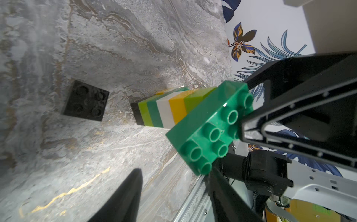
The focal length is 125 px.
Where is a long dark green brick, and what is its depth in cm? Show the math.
Position in the image: (210, 126)
Edges: (182, 158), (250, 93)
Span in the image = sqrt((250 - 182)^2 + (158 - 93)^2) = 94 px
True span: about 6.3 cm
Depth = focal length * true span / span in the image = 125 * 6.3 / 94 = 8.4 cm
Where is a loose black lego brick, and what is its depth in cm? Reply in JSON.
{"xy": [85, 100], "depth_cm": 11.9}
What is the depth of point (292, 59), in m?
0.127
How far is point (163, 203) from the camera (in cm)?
21.4
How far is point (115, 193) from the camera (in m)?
0.069
